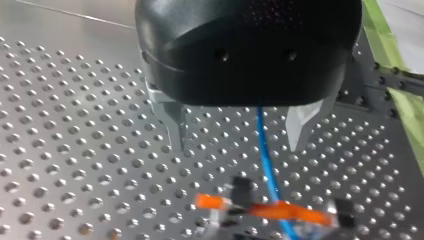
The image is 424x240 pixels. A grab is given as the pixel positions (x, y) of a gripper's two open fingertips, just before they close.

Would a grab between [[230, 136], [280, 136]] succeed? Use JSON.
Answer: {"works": true}

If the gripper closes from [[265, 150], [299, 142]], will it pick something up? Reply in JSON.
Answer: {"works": false, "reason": "misses"}

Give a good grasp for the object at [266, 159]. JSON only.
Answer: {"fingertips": [[251, 115], [291, 201]]}

